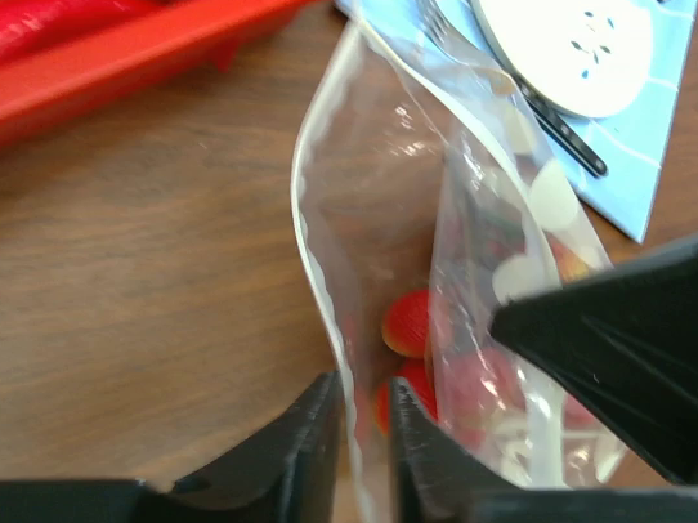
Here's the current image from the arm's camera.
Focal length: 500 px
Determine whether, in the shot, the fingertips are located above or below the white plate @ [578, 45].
Below.
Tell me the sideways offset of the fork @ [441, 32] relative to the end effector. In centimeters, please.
4.3 cm to the right.
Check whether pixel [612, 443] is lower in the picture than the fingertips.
Yes.
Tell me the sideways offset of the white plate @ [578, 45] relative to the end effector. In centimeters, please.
16.0 cm to the right.
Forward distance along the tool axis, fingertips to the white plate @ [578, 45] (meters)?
About 0.335 m.
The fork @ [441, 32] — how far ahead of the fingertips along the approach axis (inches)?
About 10.8 in.
